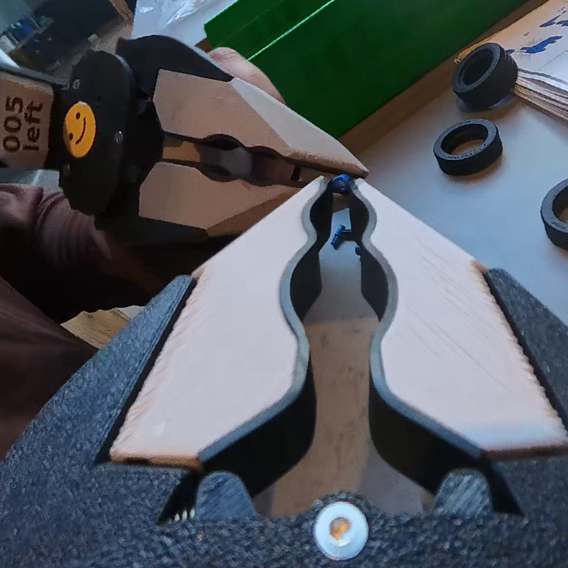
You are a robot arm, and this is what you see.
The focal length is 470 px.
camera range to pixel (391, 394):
7.3 centimeters
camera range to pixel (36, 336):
33.4 centimeters
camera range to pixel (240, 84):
17.3 centimeters
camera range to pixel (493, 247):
24.3 centimeters
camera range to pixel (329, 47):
34.1 centimeters
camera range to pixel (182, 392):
7.7 centimeters
